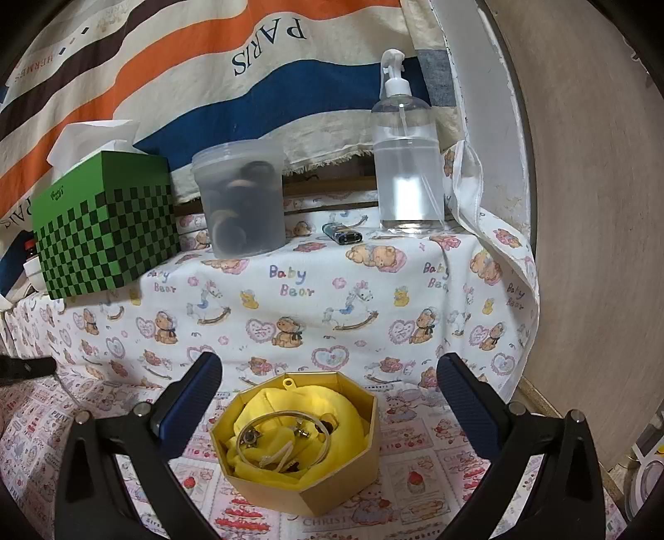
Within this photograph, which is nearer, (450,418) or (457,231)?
(450,418)

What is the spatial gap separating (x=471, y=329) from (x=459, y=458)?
0.134m

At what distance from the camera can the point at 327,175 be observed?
0.371m

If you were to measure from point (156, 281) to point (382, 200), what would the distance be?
0.239 m

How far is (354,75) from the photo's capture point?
0.712ft

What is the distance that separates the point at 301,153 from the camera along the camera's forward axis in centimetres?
23.4

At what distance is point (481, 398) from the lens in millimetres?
68

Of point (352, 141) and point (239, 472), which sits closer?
point (239, 472)

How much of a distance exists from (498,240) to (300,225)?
222 mm

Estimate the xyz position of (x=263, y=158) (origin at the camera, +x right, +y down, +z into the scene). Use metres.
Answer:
(-0.059, -0.106, 0.199)

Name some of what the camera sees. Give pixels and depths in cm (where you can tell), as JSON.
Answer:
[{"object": "loop necklace", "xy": [284, 436]}, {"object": "clear tub", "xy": [243, 200]}, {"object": "octagonal box", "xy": [332, 488], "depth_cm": 11.1}]

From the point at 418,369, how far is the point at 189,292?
24.1 centimetres

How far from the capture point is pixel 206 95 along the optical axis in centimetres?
21.7

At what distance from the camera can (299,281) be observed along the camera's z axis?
0.207m

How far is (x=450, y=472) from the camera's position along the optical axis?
0.445 feet

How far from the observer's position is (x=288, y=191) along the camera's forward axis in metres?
0.321

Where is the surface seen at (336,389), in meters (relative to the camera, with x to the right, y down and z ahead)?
(0.006, 0.095, 0.207)

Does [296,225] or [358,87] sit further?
[296,225]
